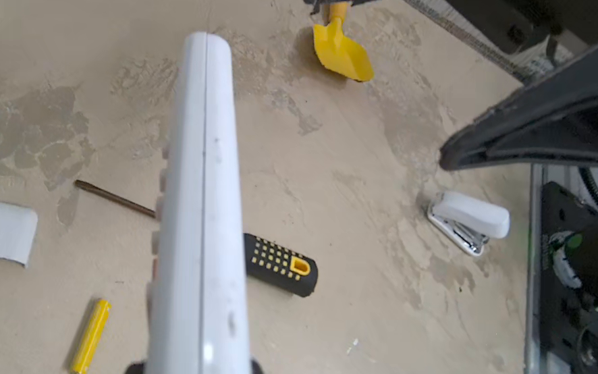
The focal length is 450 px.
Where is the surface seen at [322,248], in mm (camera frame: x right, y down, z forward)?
(14, 45, 403)

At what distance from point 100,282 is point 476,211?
0.333 metres

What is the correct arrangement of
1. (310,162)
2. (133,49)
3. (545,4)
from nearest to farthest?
(545,4)
(133,49)
(310,162)

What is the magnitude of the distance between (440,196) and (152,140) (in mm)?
275

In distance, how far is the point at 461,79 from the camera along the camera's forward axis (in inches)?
25.17

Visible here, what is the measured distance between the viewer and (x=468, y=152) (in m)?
0.155

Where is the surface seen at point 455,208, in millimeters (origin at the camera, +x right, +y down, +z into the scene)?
(135, 14, 462)

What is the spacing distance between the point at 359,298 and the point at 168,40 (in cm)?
27.9

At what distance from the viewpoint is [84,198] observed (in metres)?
0.313

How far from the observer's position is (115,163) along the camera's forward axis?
0.338m

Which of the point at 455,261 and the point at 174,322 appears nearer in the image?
the point at 174,322

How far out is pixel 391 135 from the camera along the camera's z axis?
1.694 feet

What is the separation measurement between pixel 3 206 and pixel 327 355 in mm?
252

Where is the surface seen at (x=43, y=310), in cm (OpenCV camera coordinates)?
(-16.2, 7.4, 27.0)

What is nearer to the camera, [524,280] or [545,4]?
[545,4]

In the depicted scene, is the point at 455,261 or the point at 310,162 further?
the point at 455,261

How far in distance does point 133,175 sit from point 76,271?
83 millimetres

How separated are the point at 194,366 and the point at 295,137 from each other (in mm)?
387

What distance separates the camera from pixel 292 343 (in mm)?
352

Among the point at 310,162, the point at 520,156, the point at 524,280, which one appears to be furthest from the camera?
the point at 524,280

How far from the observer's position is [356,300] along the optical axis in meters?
0.398

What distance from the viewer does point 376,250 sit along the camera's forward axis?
1.418ft

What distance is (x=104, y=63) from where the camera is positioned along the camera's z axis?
0.372m
